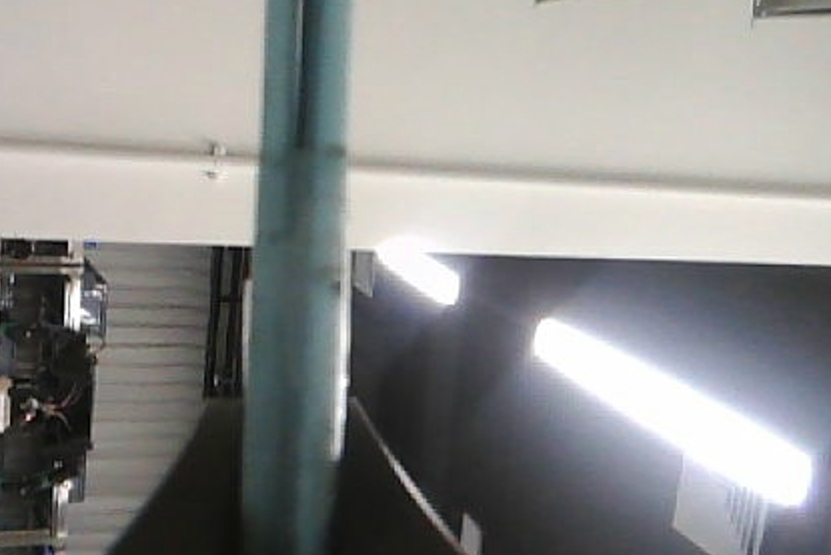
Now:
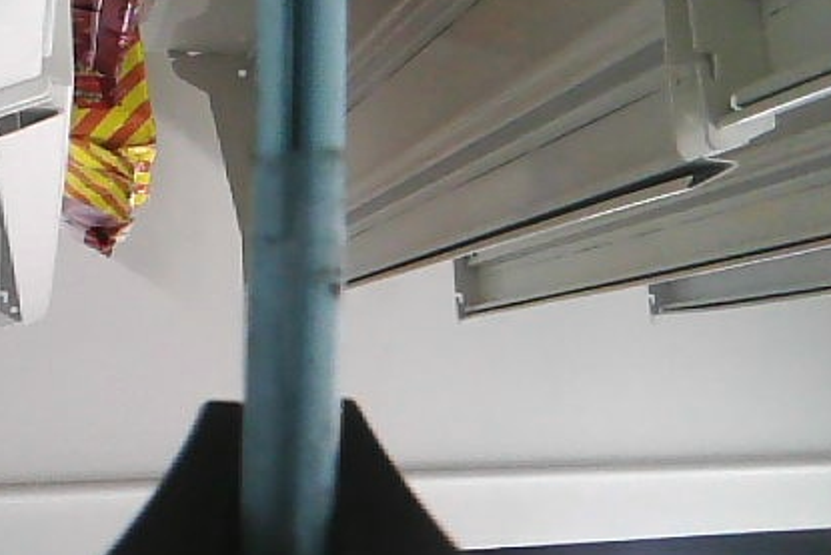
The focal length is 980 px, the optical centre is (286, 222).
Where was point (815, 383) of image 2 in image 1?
out of view
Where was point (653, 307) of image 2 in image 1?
[757, 8]
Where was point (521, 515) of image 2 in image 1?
[555, 223]
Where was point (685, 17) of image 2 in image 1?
out of view
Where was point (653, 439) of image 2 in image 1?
[711, 158]
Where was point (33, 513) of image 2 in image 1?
[37, 168]
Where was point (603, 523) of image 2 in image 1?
[638, 239]
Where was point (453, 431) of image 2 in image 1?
[499, 129]
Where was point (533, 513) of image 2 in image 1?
[568, 222]
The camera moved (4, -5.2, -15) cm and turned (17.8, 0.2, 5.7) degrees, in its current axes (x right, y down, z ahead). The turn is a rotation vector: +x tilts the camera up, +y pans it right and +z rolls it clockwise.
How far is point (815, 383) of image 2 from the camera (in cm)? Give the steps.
Same point in image 1: out of view, so can't triangulate
Depth ≈ 159.2 cm
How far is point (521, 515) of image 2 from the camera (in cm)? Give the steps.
Same point in image 1: (555, 223)
Lens distortion: small
Without the rotation = (555, 223) rotated by (-17.8, -0.2, -5.7) degrees = (578, 508)
Disparity in x = 578 − 521 = 57 px
Pixels from centre = 578 − 286 = 292 px
Depth = (focal length × move right − pixels from centre × move ahead) ÷ disparity = (980 × 4 − 292 × (-15)) ÷ 57 = (3920 − (-4380)) ÷ 57 = 8300 ÷ 57 = 145.6 cm
